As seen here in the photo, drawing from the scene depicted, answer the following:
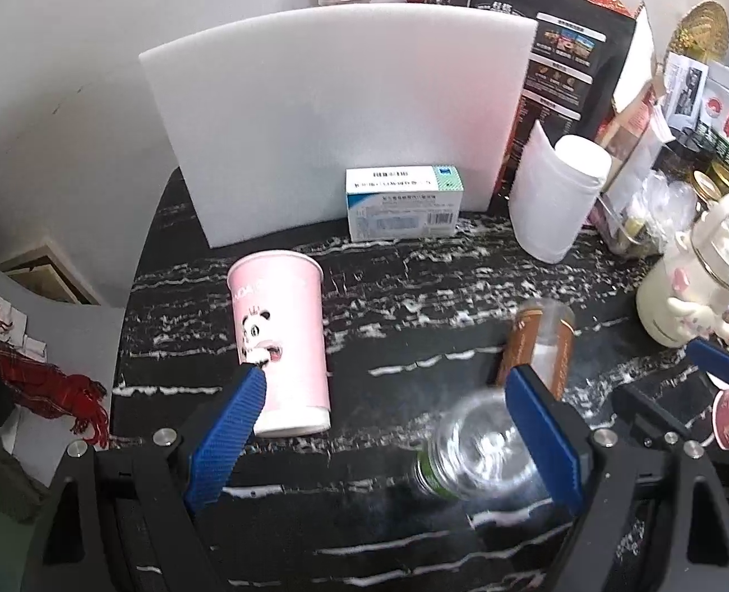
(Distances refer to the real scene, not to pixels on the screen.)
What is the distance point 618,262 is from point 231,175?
489 mm

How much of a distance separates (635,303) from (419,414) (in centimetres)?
30.0

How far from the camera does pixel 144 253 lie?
41.0 cm

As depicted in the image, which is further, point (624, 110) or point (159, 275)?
point (159, 275)

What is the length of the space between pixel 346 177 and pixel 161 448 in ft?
1.07

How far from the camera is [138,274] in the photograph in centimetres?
38.9

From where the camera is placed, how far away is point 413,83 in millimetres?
270

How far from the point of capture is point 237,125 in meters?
0.29

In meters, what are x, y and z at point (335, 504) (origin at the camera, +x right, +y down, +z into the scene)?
(-0.027, 0.173, 0.247)

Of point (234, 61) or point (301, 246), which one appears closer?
point (234, 61)

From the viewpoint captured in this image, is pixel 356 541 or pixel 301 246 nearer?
pixel 356 541

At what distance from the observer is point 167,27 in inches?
12.77

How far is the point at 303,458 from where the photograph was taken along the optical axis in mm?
271

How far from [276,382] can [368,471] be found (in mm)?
110

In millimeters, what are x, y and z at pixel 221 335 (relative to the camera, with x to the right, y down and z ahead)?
(-149, 43, 338)

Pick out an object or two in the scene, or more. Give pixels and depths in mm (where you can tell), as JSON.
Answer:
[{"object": "black marble table", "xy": [393, 553], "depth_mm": 221}, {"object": "small medicine box", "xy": [404, 211], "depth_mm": 361}, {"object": "green label", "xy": [429, 472]}, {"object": "white foam board", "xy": [337, 116], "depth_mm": 297}, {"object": "panda", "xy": [280, 343], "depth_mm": 250}]

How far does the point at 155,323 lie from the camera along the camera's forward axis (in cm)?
34.7

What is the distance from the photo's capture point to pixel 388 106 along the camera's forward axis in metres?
0.29
